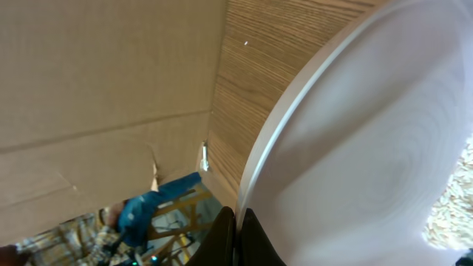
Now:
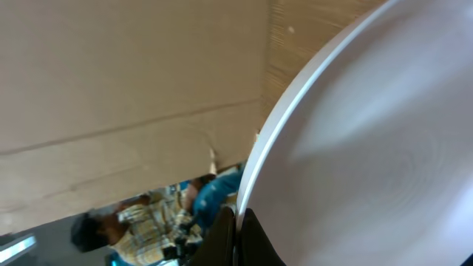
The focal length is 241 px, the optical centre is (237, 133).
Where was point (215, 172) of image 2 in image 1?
[156, 189]
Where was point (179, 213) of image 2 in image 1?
[101, 230]
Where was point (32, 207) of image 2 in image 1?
out of view
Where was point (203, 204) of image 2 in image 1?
[131, 218]
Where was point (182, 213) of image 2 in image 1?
[104, 230]
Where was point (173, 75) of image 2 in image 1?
[113, 81]
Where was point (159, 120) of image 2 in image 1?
[92, 132]
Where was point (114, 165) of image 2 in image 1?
[25, 190]
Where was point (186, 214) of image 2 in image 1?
[110, 231]
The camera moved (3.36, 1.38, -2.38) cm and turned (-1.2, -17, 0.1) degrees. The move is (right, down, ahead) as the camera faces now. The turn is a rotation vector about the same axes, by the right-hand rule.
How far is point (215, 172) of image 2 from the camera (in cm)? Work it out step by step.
In image 1: (156, 189)
Lens distortion: small
Corrected for the turn = (156, 189) rotated by (1.2, 17, -0.1) degrees = (231, 181)
Parallax in x = 231 − 215 = 16 px
Pixels from centre = 231 − 237 = -6 px
Depth = (focal length × move right − pixels from centre × move ahead) / parallax = (241 × 3.36 − (-6) × (-2.38)) / 16 = (809.76 − 14.28) / 16 = 795.48 / 16 = 49.7 cm
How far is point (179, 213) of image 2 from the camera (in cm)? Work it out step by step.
In image 1: (101, 230)
Lens distortion: small
Corrected for the turn = (101, 230) rotated by (1.2, 17, -0.1) degrees = (185, 214)
Parallax in x = 185 − 179 = 6 px, too small to triangulate
Depth by eye ≈ 161.9 cm
